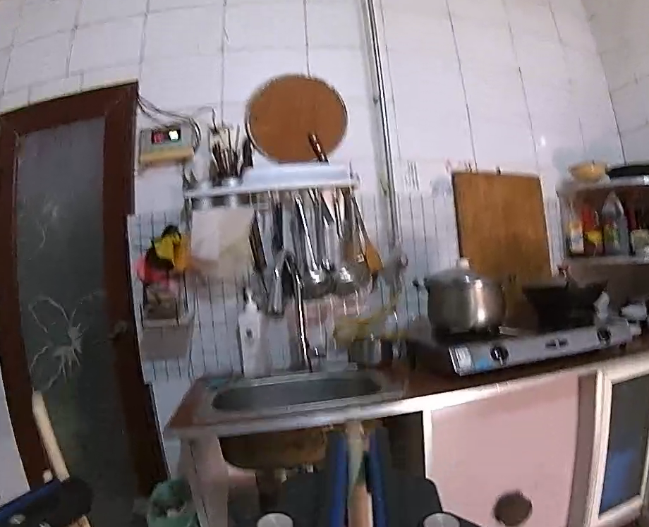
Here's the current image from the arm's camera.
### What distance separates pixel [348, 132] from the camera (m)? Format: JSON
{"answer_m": 1.58}

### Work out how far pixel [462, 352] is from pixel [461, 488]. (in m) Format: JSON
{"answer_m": 0.39}

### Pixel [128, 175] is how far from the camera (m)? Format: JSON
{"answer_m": 1.45}

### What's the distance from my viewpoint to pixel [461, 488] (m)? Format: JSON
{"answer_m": 1.03}

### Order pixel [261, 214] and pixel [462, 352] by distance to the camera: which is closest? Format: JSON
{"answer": "pixel [462, 352]"}

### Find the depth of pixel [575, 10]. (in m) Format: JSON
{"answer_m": 1.87}

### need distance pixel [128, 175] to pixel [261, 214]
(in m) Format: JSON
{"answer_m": 0.53}

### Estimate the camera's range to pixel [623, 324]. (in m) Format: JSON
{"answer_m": 1.21}

